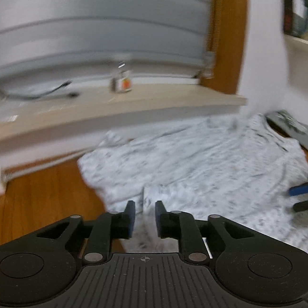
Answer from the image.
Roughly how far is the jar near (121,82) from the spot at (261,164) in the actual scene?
0.380 meters.
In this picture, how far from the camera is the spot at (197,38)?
0.436 meters.
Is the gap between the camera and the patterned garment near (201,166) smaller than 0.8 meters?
Yes.
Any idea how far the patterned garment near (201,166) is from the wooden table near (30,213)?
0.316 meters.
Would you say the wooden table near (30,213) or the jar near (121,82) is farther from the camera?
The jar.
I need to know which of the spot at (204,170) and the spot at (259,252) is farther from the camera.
The spot at (204,170).
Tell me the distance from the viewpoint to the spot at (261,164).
0.382 meters.
